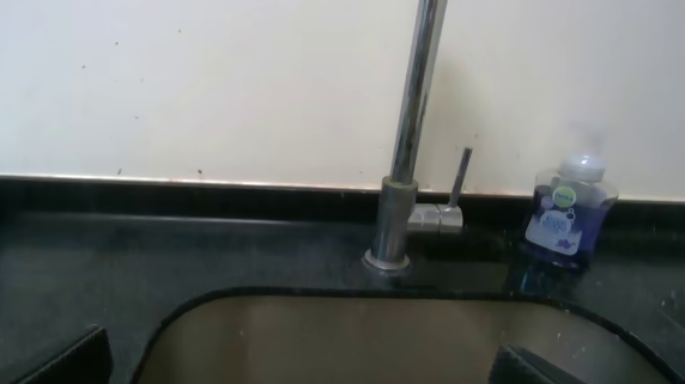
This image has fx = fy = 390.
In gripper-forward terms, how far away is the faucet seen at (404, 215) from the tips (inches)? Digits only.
8.5

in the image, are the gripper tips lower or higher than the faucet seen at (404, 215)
lower

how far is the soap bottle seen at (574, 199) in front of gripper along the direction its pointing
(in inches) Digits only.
9.6

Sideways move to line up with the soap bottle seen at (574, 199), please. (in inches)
right by 8.9

